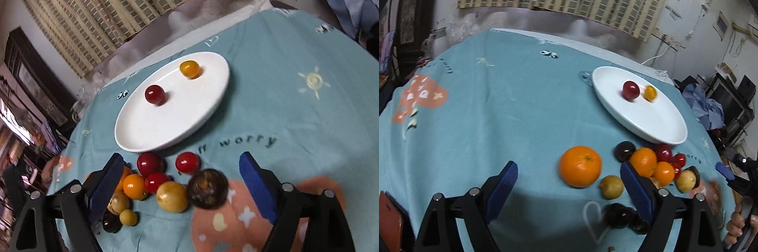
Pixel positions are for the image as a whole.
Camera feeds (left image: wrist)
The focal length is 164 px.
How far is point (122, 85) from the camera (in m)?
0.600
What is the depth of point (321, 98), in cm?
13.5
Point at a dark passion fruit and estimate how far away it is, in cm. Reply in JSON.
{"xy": [206, 192], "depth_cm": 14.6}
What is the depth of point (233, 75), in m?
0.271
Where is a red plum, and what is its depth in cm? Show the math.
Pixel: (155, 94)
Opposite edges: (146, 90), (164, 99)
Size in pixels = sqrt((164 - 146)^2 + (99 - 90)^2) = 20 px
True size ≈ 4.2 cm
Distance from the camera = focal length * true size / size in pixels = 164 * 4.2 / 20 = 34.4 cm
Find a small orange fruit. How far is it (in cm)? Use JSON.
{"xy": [189, 69], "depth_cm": 32.8}
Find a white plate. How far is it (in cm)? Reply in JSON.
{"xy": [158, 134], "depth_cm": 28.2}
